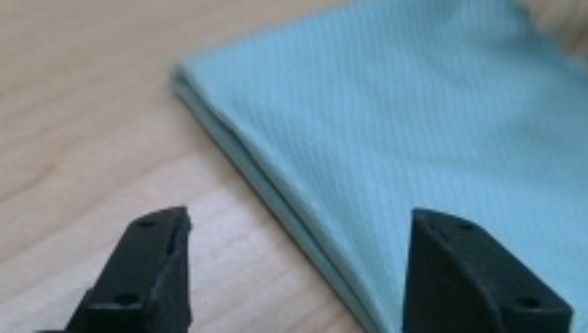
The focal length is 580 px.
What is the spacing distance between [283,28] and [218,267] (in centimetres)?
8.1

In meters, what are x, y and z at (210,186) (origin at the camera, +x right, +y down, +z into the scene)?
(-0.022, 0.005, 0.151)

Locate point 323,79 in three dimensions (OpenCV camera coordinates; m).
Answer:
(0.008, -0.026, 0.181)

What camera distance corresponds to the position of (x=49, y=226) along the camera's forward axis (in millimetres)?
134

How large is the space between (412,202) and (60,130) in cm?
9.6

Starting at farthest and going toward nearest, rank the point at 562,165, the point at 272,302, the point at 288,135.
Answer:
the point at 562,165 > the point at 288,135 > the point at 272,302

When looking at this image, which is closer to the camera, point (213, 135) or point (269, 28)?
point (213, 135)

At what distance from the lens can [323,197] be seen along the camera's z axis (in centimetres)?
14.4

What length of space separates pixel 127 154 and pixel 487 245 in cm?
9.8

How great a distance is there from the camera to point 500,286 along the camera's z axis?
76 mm

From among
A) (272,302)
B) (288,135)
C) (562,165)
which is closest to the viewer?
(272,302)

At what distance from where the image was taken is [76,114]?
157 mm

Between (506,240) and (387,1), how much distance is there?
8.9cm

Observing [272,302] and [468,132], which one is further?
[468,132]

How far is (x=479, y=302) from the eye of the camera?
7.5 cm

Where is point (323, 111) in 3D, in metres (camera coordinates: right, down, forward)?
(0.008, -0.015, 0.172)

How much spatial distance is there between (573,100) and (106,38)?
149mm

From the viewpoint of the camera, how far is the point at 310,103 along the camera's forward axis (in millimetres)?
172

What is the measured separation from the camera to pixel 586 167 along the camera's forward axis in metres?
0.179

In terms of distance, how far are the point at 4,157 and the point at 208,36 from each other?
7.4cm

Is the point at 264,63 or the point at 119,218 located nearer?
the point at 119,218

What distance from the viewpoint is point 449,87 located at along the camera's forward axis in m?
0.190

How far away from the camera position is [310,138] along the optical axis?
160 millimetres
